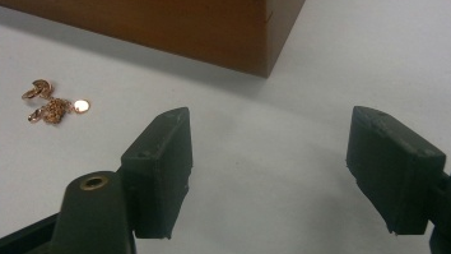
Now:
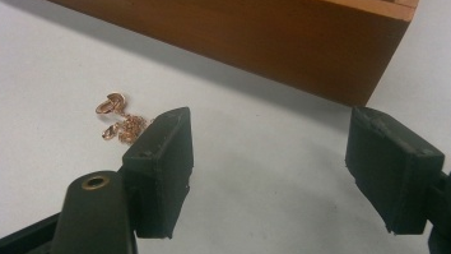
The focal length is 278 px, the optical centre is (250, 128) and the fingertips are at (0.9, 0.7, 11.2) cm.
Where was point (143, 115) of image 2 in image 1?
[68, 98]
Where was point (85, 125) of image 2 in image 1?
[13, 111]
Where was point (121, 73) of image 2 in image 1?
[49, 62]
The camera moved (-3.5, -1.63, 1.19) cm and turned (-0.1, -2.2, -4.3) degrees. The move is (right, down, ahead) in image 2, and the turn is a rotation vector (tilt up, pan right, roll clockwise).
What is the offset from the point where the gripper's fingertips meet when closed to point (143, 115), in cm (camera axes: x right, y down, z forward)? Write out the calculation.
Same point in image 1: (68, 98)
Lens distortion: small
With the camera's turn undone = (68, 98) rotated by (0.1, 2.2, 4.3) degrees = (86, 85)
Disparity in x = 86 - 143 = -57 px
Pixels from centre = 86 - 250 = -164 px
Depth = (focal length * move right - pixels from centre * move ahead) / disparity = (278 * (-3.5) - (-164) * 1.19) / (-57) = (-973 - (-195.16)) / (-57) = -777.84 / (-57) = 13.6 cm
Right of the camera = (x - centre x) * depth / focal length = (143 - 250) * 13.6 / 278 = -5.2 cm
Down from the camera = (y - centre y) * depth / focal length = (115 - 128) * 13.6 / 278 = -0.6 cm
From the fingertips = (right, down, depth) - fingertips = (-5.2, -0.6, 13.6) - (0.9, 0.7, 11.2) = (-6.1, -1.3, 2.4) cm
Is that point where the fingertips would close? no
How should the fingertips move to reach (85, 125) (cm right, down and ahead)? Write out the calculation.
Same point in image 1: (13, 111)
Lens distortion: small
With the camera's turn undone = (13, 111) rotated by (0.1, 2.2, 4.3) degrees = (33, 94)
Disparity in x = 33 - 85 = -52 px
Pixels from centre = 33 - 250 = -217 px
Depth = (focal length * move right - pixels from centre * move ahead) / disparity = (278 * (-3.5) - (-217) * 1.19) / (-52) = (-973 - (-258.23)) / (-52) = -714.77 / (-52) = 13.7 cm
Right of the camera = (x - centre x) * depth / focal length = (85 - 250) * 13.7 / 278 = -8.1 cm
Down from the camera = (y - centre y) * depth / focal length = (125 - 128) * 13.7 / 278 = -0.1 cm
From the fingertips = (right, down, depth) - fingertips = (-8.1, -0.1, 13.7) - (0.9, 0.7, 11.2) = (-9.0, -0.8, 2.5) cm
Is that point where the fingertips would close? no
